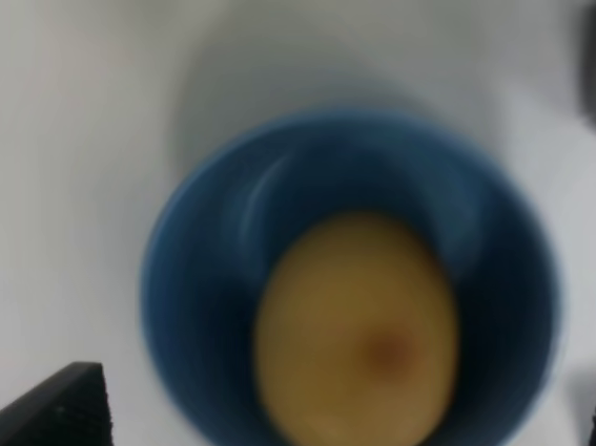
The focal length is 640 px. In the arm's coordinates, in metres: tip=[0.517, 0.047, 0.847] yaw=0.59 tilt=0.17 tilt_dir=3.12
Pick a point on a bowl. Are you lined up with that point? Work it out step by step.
Bowl: at (180, 263)
Spot straight below the gripper: (368, 316)
Offset right in the picture ≈ -0.059 m
Offset up in the picture ≈ 0.003 m
Picture right, in the arm's axes = (cos(yaw), sin(yaw)) = (cos(0.59), sin(0.59)) = (0.831, 0.556)
Picture up, in the arm's axes = (-sin(yaw), cos(yaw)) = (-0.556, 0.831)
Move = offset right × picture right + offset up × picture up = -0.059 × (0.831, 0.556) + 0.003 × (-0.556, 0.831) = (-0.051, -0.030) m
Target = tip + move = (0.517, 0.047) + (-0.051, -0.030) = (0.466, 0.017) m
Length of the move = √((-0.051)² + (-0.030)²) = 0.059 m
Lined up (within 0.02 m)? 0.059 ≥ 0.02, so no
